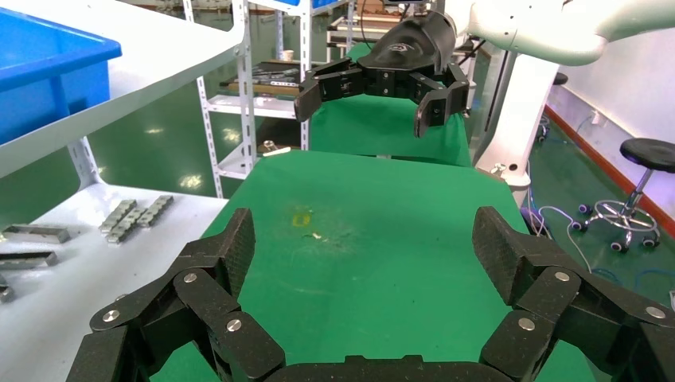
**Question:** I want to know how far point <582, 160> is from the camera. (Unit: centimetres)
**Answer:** 292.3 cm

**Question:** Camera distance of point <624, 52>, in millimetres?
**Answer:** 2736 mm

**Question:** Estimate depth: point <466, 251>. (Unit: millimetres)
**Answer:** 614 mm

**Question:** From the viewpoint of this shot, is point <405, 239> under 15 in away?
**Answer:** no

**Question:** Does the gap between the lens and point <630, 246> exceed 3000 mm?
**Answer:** no

